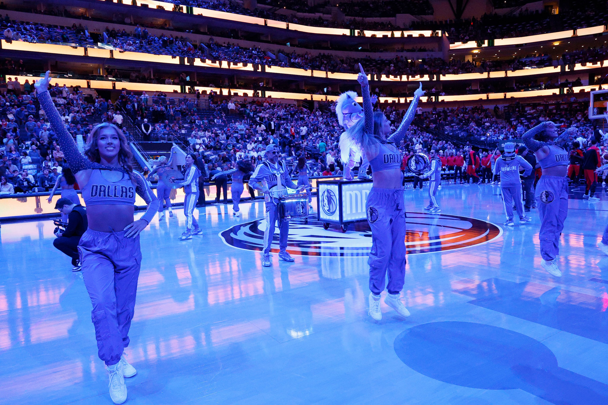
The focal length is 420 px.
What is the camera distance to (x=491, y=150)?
93.8 feet

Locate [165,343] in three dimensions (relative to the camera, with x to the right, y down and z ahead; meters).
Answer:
(-1.17, 1.19, 3.54)

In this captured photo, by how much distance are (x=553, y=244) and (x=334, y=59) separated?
39.3 m

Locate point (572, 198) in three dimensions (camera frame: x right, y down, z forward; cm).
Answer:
(841, -11, 1312)

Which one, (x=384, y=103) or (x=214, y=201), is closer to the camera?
(x=214, y=201)

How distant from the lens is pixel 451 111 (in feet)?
138

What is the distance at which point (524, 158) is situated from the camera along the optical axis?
11.4 metres

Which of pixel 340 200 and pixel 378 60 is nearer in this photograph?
pixel 340 200

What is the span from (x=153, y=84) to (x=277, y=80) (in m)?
12.6

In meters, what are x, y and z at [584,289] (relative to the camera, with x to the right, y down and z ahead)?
(3.00, 0.93, 4.50)

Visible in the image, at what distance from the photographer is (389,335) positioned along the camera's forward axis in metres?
3.50

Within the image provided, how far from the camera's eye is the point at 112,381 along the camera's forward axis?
2.68 m

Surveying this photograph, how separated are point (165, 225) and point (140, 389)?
858 centimetres

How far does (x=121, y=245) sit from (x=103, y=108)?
21.0m

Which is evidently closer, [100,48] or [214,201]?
[214,201]

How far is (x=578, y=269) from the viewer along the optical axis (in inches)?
209

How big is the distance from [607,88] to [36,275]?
3874 cm

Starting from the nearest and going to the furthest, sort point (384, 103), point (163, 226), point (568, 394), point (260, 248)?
point (568, 394), point (260, 248), point (163, 226), point (384, 103)

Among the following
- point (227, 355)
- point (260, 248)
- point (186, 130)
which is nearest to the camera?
point (227, 355)

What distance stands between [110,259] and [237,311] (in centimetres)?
175

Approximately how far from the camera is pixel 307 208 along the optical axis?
746 cm

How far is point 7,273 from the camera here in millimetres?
6348

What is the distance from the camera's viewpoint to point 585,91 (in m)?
37.3
